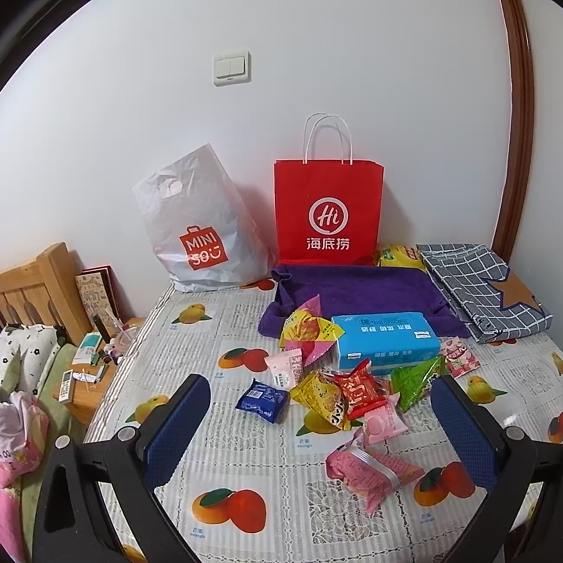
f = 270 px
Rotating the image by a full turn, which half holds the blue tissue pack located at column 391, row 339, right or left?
Right.
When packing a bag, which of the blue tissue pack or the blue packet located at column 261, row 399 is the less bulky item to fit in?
The blue packet.
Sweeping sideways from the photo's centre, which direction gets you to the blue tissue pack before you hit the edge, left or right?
Right.
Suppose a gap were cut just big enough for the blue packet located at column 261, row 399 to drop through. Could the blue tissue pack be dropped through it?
No.
